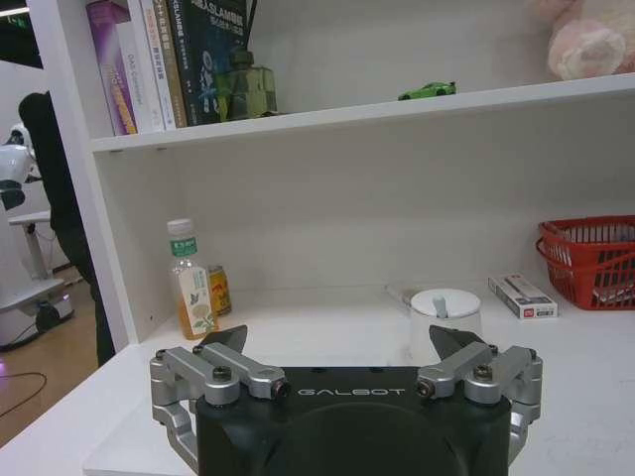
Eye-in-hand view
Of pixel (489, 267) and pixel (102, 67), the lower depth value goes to pixel (102, 67).
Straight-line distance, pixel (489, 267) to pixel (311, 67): 52 cm.
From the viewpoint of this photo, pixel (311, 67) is 74 cm away.
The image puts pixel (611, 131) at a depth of 69 cm.
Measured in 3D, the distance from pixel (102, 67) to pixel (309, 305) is 54 cm.
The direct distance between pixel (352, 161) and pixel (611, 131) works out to 46 cm.
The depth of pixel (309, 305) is 76 cm.
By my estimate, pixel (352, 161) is 77 cm from the camera.
